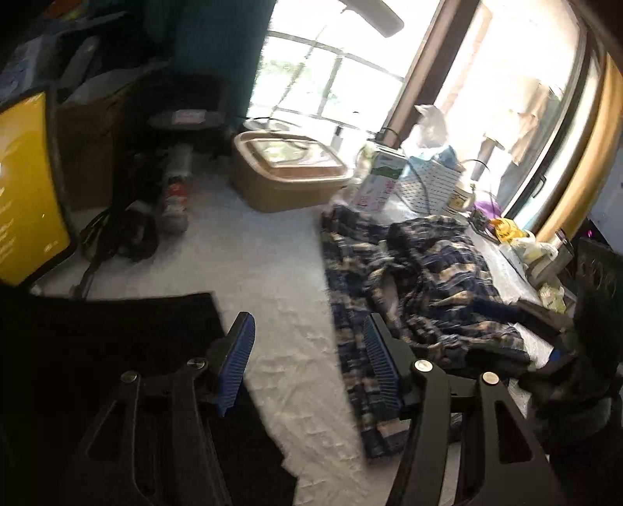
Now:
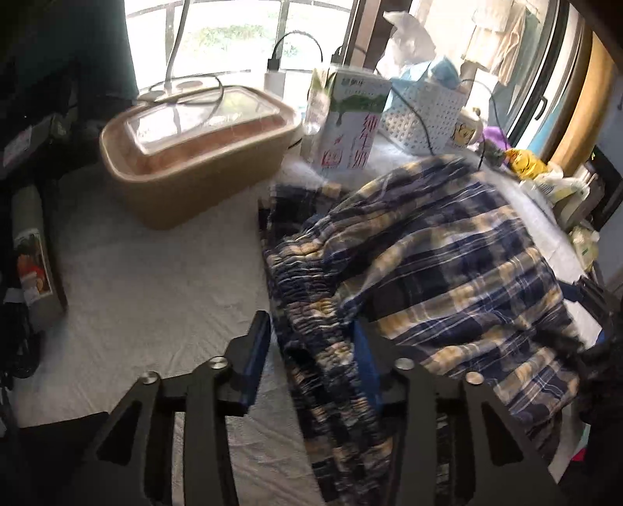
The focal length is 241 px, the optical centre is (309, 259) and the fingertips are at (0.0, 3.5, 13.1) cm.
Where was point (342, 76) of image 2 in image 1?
[382, 153]
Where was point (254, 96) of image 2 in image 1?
[326, 151]
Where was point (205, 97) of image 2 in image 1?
[300, 143]
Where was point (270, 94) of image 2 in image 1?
[334, 152]
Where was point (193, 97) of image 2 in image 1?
[294, 140]
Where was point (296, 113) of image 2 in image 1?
[349, 169]
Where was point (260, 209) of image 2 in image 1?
[322, 218]
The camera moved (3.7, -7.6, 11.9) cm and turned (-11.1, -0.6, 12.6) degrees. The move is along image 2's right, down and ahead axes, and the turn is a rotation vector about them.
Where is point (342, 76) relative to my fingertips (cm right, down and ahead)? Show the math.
Match in image 1: (382, 153)
Lens distortion: too large to triangulate
Depth: about 15.0 cm
Right of the camera: about 2.6 cm
Down from the camera: about -14.6 cm
From the fingertips = (right, down, depth) - fingertips = (2.6, -14.6, 15.0) - (0.0, 3.5, 13.1) = (2.6, -18.1, 1.9) cm
Would closing now pinch that exact spot? no
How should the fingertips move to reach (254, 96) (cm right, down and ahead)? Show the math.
Match in image 1: (326, 151)
Lens distortion: too large to triangulate
Depth: about 18.4 cm
Right of the camera: about -5.2 cm
Down from the camera: about -15.3 cm
From the fingertips = (right, down, depth) - fingertips = (-5.2, -15.3, 18.4) - (0.0, 3.5, 13.1) = (-5.2, -18.8, 5.3) cm
Would closing now pinch that exact spot? no
